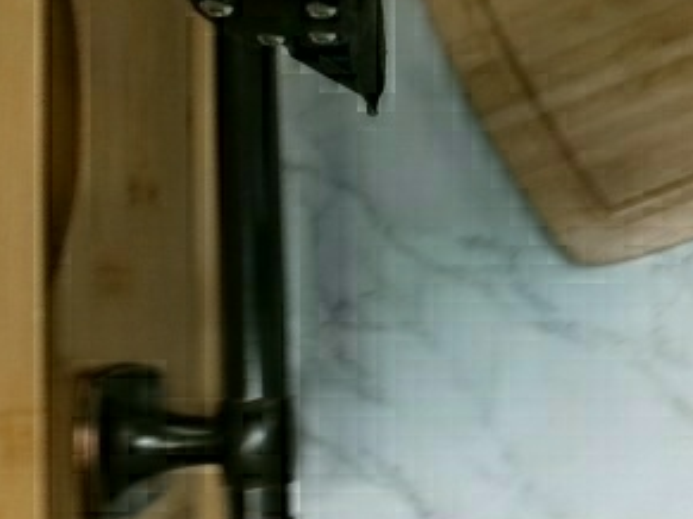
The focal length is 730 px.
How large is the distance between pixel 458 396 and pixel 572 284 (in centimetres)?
6.9

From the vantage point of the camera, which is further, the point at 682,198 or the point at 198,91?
the point at 198,91

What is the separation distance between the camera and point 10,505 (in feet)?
0.704

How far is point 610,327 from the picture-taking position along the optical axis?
0.302 meters

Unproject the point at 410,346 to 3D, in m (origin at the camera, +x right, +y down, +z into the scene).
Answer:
(0.028, 0.038, 0.323)

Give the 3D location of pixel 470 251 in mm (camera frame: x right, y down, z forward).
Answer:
(54, -4, 319)

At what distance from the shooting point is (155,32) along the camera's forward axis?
300 millimetres

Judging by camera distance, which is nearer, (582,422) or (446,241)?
(582,422)

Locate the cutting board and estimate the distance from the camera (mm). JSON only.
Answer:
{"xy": [637, 110], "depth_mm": 290}

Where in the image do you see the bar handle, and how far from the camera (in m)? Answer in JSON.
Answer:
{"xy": [248, 217], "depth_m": 0.249}

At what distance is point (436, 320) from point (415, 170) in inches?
2.68

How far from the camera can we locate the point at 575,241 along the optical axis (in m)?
0.292

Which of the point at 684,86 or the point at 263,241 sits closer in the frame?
the point at 263,241

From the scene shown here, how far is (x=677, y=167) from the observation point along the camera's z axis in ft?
0.935

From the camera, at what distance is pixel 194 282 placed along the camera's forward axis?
12.56 inches

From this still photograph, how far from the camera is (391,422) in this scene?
32.3 centimetres

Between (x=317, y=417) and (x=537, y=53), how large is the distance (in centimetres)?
18.4

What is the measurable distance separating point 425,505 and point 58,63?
0.727 feet

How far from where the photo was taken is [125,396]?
24.9cm
